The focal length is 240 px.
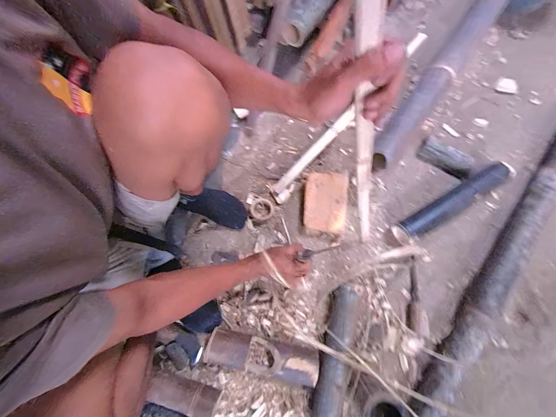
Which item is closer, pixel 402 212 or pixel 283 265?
pixel 283 265

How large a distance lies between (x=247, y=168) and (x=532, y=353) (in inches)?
38.15

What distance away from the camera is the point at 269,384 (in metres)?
0.609

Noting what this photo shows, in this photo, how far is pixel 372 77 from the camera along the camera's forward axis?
24.2 centimetres

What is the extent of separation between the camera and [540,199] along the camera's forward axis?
25.07 inches

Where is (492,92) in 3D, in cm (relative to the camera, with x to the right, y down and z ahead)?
(70.8, -38.4, 77.8)

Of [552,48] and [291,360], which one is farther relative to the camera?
[552,48]

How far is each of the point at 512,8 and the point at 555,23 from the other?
5.66 inches

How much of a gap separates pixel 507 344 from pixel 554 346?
0.148 m

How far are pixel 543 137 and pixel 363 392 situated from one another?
91.3 centimetres

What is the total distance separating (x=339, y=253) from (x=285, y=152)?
0.353 meters

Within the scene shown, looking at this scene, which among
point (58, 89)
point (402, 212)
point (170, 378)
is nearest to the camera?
point (58, 89)

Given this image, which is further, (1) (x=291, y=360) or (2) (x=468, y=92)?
(2) (x=468, y=92)

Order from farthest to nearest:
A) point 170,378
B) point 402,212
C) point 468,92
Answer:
point 468,92 > point 402,212 > point 170,378

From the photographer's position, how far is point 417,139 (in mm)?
723

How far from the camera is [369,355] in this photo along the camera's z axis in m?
0.605

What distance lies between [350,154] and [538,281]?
646 millimetres

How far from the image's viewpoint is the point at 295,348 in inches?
23.85

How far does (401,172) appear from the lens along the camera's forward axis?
71.4cm

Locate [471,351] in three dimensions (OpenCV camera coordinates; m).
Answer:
(0.460, 0.340, 0.559)

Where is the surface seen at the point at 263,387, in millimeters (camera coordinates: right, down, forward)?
(-38, 461, 607)

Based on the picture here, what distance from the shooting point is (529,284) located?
26.60 inches

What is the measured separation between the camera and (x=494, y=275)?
602 millimetres
